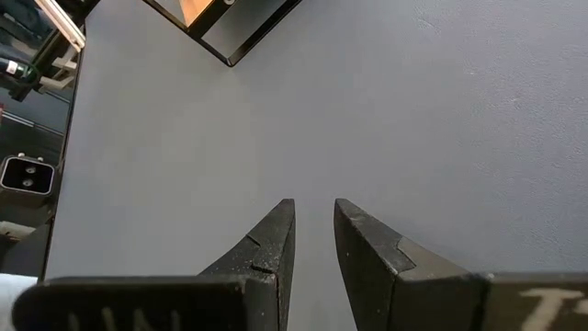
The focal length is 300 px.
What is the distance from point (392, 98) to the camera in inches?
6.11

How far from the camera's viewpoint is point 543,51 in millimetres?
123

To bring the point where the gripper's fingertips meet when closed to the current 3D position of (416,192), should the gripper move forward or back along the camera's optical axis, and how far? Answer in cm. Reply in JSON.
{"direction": "forward", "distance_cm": 2.3}

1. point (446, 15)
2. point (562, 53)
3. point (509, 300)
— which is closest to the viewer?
point (509, 300)

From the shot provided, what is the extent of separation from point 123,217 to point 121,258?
3.9 centimetres

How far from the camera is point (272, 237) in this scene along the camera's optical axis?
74 mm

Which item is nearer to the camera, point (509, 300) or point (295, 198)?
point (509, 300)

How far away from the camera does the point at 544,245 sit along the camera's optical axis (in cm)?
10.2

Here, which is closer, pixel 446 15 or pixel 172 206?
pixel 446 15

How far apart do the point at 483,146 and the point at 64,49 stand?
88.4cm

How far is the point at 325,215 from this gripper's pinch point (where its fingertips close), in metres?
0.047

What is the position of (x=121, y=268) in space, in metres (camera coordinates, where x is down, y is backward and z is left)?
(0.086, -0.246, 0.142)

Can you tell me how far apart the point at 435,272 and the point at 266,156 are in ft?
0.468

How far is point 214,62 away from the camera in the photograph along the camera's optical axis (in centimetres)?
27.1

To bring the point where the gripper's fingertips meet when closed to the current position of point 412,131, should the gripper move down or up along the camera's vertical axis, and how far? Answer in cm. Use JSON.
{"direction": "up", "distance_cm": 3.4}

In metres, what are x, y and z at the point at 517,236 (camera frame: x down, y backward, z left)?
(0.026, -0.107, -0.081)

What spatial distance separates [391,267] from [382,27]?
155 millimetres

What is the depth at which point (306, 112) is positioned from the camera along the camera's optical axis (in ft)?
0.611

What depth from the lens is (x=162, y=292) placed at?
34 mm

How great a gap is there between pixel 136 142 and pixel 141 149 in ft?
0.063

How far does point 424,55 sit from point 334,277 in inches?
4.72

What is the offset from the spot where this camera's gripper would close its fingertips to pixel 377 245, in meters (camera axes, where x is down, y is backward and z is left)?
(0.001, 0.038, -0.010)

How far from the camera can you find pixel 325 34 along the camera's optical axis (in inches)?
7.90

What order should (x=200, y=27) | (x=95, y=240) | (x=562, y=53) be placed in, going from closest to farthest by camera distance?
1. (x=562, y=53)
2. (x=200, y=27)
3. (x=95, y=240)

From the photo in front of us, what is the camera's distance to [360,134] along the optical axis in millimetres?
159

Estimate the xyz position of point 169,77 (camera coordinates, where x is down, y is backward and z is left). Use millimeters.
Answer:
(-91, -316, 131)

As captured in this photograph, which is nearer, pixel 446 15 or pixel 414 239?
pixel 414 239
